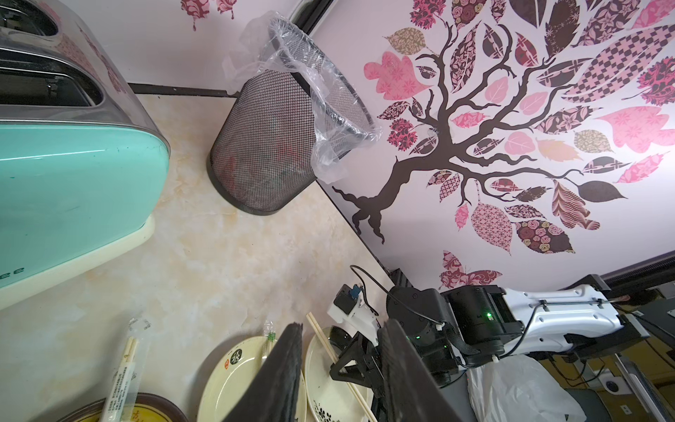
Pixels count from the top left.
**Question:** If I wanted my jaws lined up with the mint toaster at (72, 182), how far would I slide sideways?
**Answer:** Left by 18.9 cm

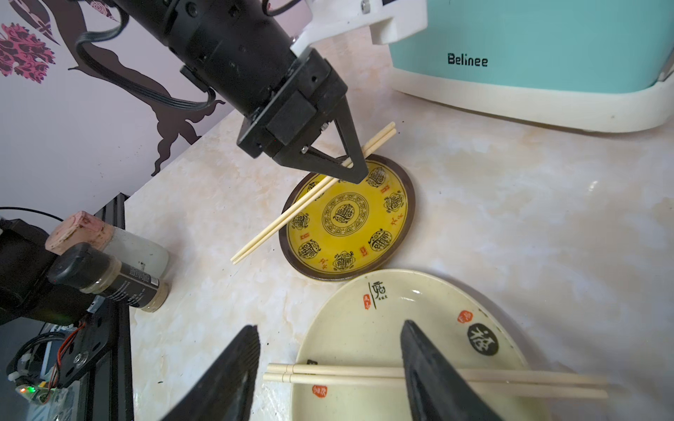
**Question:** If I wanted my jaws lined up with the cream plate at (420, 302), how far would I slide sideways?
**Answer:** Right by 6.9 cm

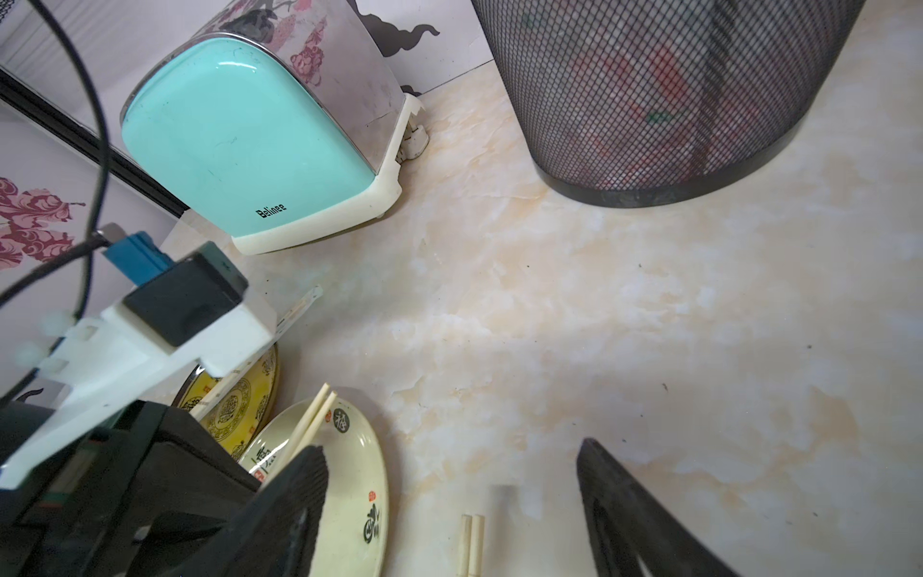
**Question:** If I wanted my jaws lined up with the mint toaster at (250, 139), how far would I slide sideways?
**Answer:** Left by 18.1 cm

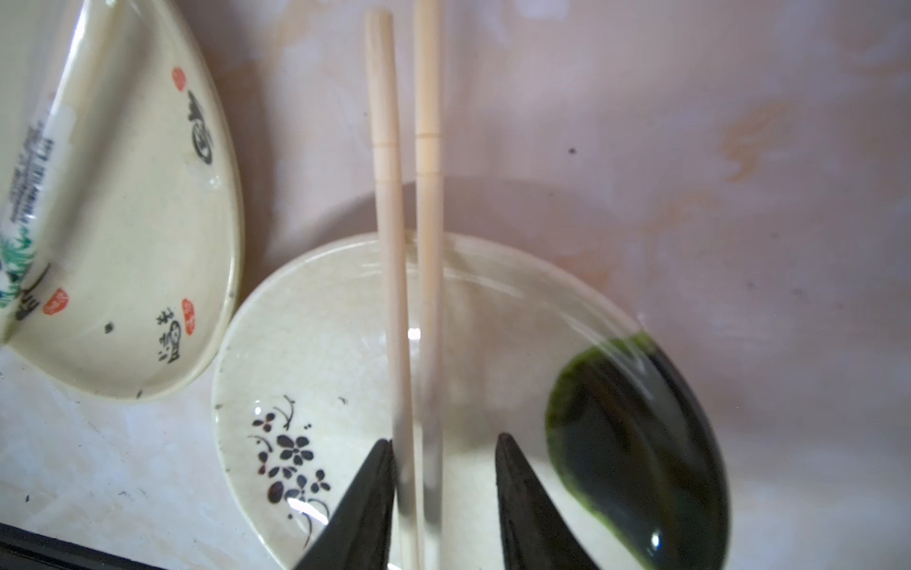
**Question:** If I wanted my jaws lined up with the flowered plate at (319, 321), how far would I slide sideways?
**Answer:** Left by 3.8 cm

